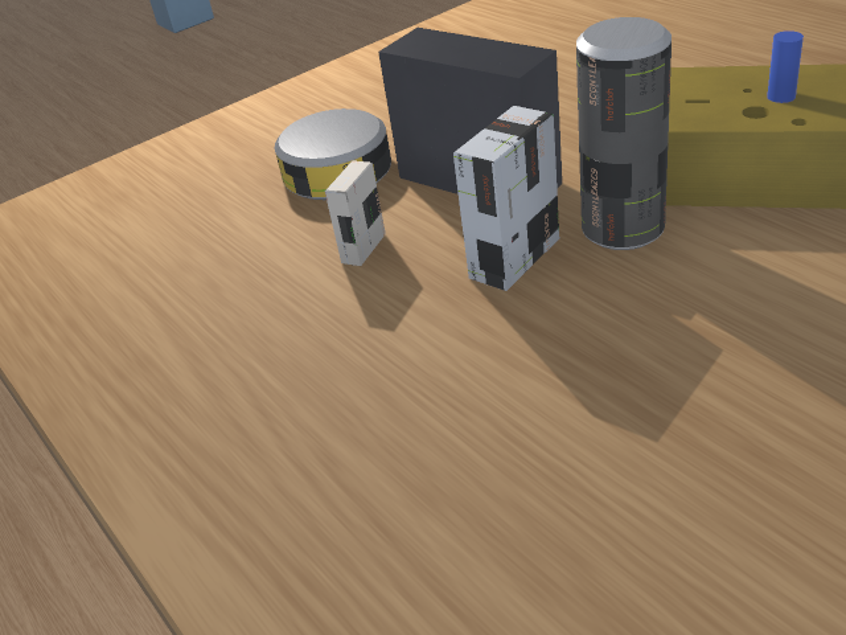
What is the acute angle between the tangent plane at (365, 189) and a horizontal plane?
90°.
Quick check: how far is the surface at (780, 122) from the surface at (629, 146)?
11 cm.
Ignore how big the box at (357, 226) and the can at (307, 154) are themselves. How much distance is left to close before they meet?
5 cm.
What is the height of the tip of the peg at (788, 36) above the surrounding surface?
4 cm.
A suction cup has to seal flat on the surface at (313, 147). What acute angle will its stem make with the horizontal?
90°.
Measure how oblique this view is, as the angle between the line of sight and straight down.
52°.
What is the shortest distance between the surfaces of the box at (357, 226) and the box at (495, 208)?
8 cm.
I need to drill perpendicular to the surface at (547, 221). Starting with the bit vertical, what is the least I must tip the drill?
90°.
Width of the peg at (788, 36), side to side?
2 cm.
